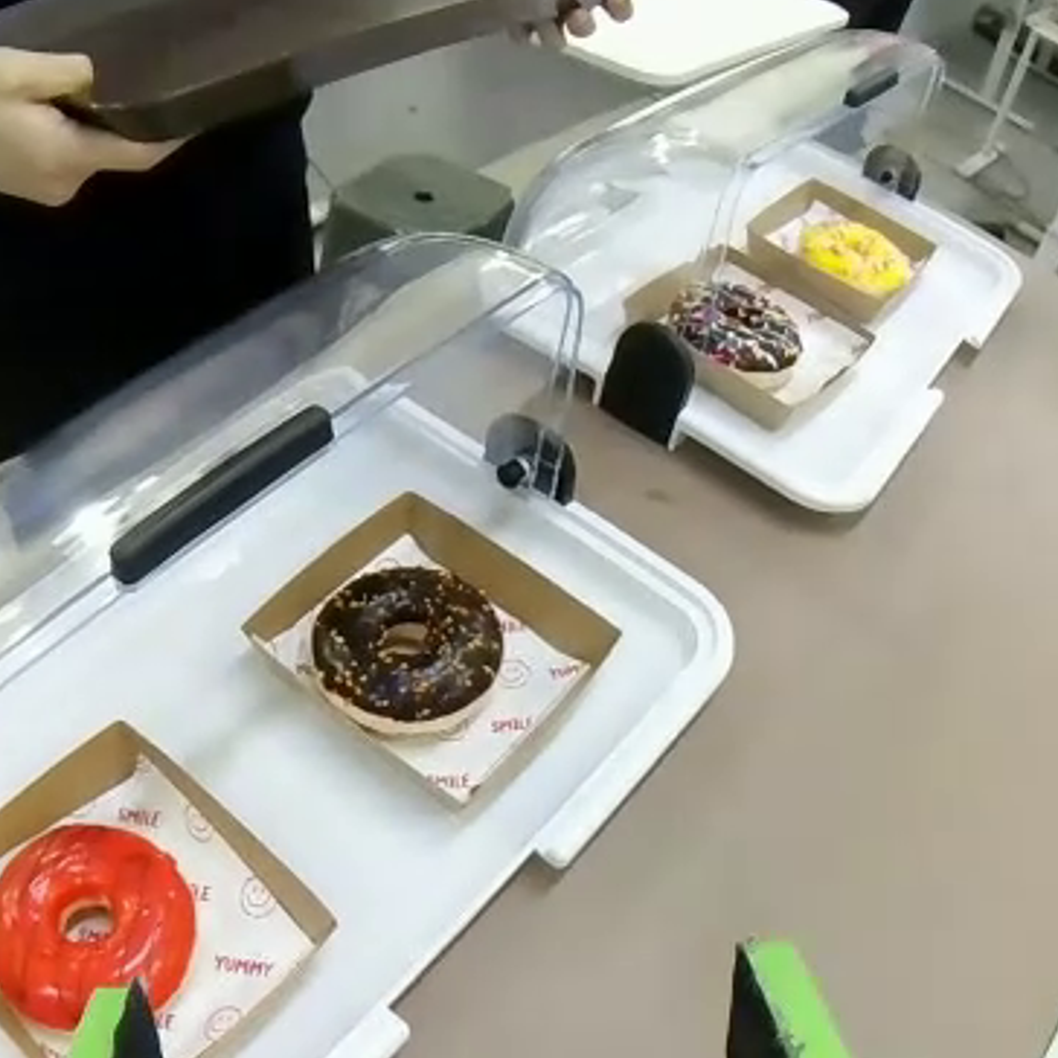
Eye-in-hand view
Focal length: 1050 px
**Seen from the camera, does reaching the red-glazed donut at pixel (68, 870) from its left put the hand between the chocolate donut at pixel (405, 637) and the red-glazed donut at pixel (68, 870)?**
no

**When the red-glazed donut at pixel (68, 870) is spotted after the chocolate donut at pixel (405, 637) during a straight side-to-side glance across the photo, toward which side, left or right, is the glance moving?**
left

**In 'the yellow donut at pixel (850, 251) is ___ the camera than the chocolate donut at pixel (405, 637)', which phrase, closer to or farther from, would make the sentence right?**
farther from

